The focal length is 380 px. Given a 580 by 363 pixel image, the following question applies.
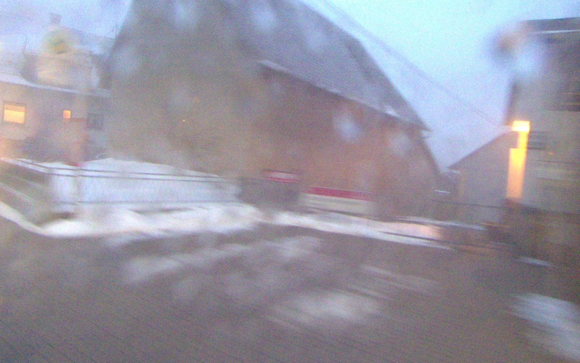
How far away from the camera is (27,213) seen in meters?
6.85

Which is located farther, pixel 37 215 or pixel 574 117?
pixel 574 117

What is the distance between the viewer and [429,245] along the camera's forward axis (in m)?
8.38

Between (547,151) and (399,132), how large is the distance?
36.3 ft

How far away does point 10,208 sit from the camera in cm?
761

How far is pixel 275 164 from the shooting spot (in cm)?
1172

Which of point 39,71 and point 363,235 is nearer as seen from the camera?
point 39,71

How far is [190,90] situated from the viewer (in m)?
12.6

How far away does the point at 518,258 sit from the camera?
24.9 ft

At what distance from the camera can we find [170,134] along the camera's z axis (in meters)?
11.0

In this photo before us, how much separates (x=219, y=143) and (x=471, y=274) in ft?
26.4

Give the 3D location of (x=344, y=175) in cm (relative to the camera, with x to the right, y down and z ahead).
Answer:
(133, -13, 912)

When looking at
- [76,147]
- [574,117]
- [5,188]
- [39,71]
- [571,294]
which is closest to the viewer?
[571,294]

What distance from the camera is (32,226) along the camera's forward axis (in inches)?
255

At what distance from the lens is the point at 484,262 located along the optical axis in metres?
6.99

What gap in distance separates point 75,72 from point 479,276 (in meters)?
7.16

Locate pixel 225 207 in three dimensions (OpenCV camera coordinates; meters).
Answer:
(-1.49, 0.59, 9.04)

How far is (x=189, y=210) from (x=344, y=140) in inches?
152

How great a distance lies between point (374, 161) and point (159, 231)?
4905mm

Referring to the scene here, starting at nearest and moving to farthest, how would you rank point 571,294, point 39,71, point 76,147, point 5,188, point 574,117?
point 571,294
point 39,71
point 76,147
point 574,117
point 5,188

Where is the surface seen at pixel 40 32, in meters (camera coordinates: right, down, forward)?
(-3.64, -2.10, 5.82)

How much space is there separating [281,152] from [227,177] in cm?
183
